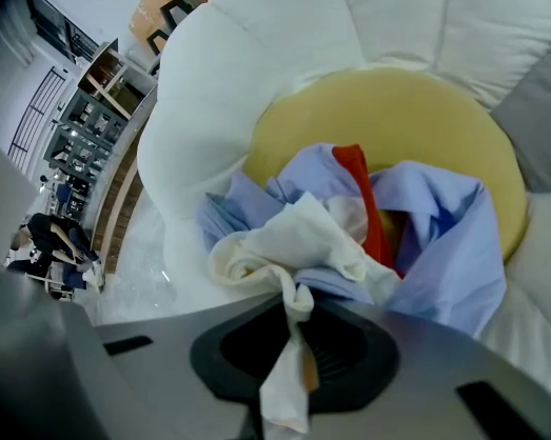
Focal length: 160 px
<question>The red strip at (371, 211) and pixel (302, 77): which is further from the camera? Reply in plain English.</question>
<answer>Pixel (302, 77), I'd say.</answer>
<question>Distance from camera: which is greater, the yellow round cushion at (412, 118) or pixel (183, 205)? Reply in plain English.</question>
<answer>That would be pixel (183, 205).</answer>
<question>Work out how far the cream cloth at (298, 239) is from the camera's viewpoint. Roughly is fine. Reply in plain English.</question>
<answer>Looks like 107 millimetres.</answer>
